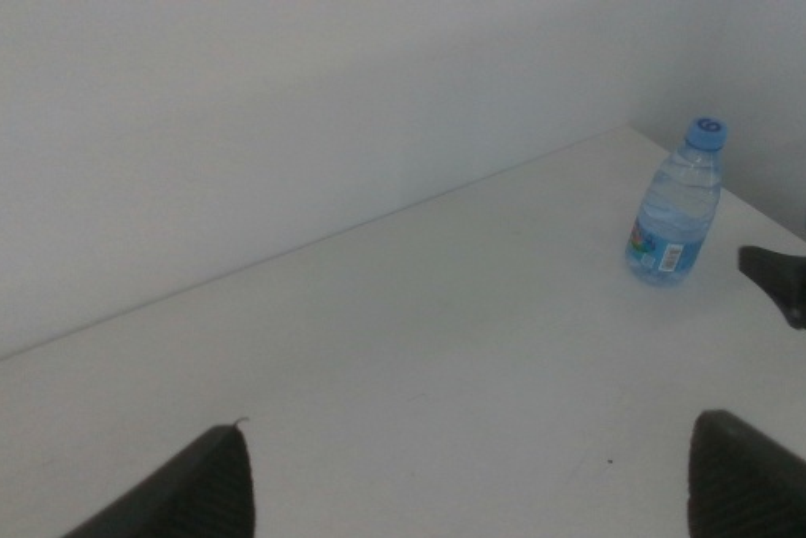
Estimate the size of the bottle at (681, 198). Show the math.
Real span ~ 16.2 cm
Opposite edges: (648, 283), (713, 119)
Span in pixels = sqrt((713 - 648)**2 + (283 - 119)**2) = 176 px
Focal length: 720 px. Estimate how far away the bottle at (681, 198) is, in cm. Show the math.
Distance = focal length * real span / span in pixels = 720 * 16.2 / 176 = 66.3 cm
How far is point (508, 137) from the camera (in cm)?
79.6
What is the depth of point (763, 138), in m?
0.92
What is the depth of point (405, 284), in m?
0.70
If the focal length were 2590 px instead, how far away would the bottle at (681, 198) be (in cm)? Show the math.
Distance = focal length * real span / span in pixels = 2590 * 16.2 / 176 = 238.4 cm
